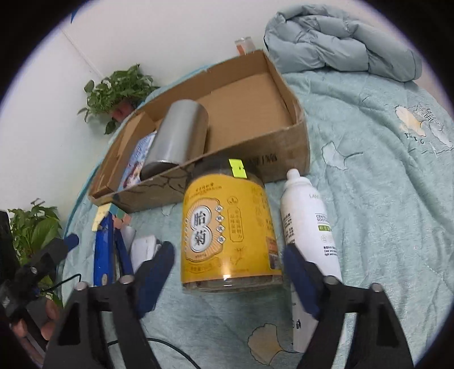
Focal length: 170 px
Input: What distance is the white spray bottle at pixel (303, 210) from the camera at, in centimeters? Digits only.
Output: 14.1
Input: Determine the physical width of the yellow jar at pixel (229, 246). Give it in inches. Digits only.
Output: 2.8
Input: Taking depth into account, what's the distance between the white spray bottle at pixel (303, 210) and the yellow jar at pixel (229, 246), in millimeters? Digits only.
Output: 74
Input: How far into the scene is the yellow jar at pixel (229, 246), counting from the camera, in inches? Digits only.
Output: 4.3
